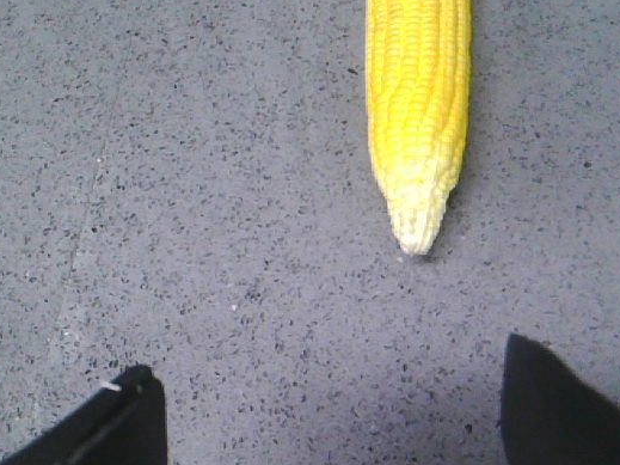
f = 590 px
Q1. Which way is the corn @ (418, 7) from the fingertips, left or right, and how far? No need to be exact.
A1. 4 cm to the right

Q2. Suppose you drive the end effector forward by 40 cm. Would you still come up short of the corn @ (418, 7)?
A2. no

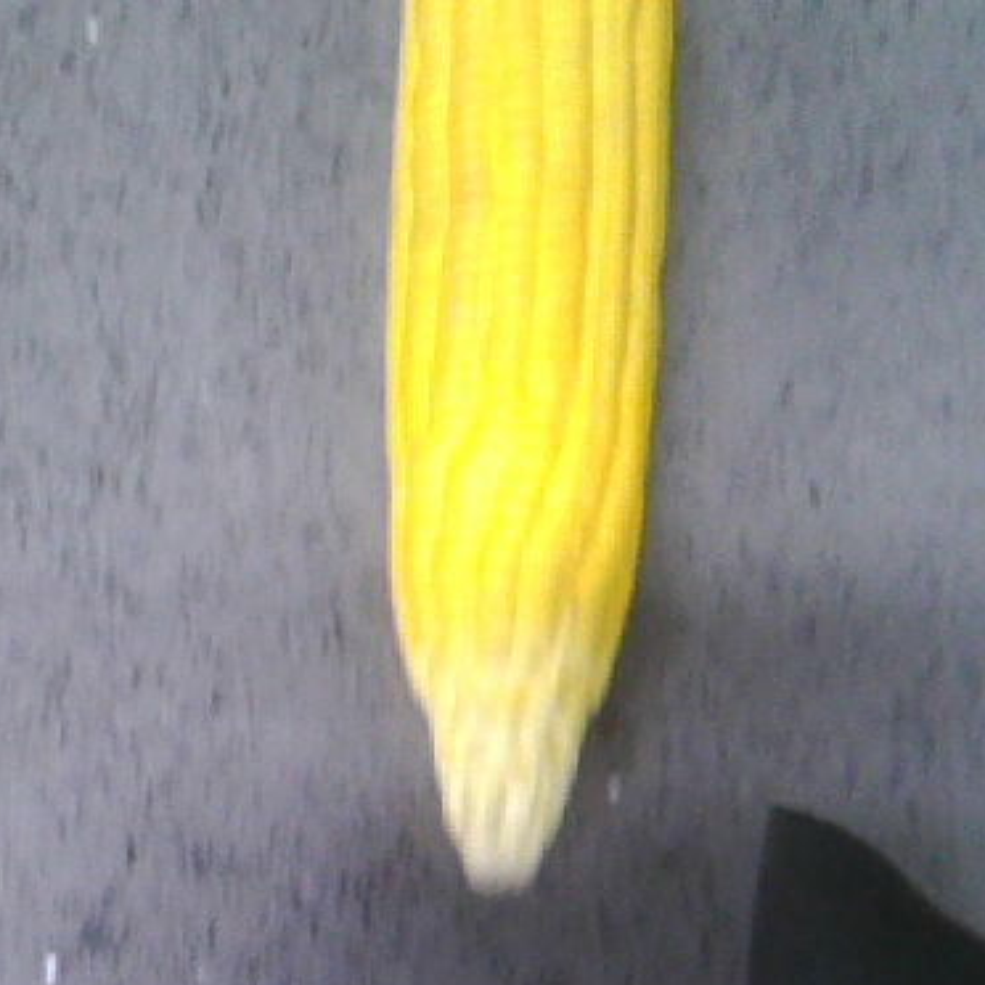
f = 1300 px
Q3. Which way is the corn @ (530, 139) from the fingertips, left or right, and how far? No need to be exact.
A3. 3 cm to the right

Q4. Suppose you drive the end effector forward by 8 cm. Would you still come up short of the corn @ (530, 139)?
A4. yes

